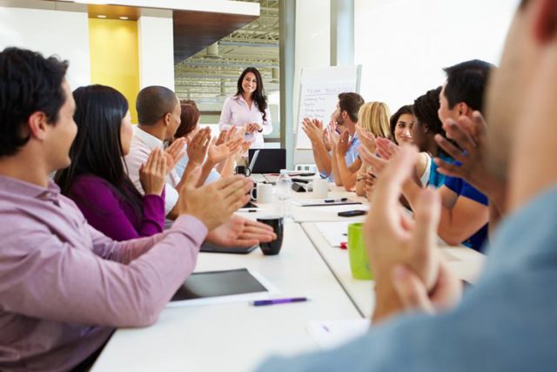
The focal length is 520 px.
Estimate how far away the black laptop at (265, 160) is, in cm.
445.7
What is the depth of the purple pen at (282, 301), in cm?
112.5
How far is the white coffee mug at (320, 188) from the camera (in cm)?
284.2
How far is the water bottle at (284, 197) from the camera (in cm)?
257.0
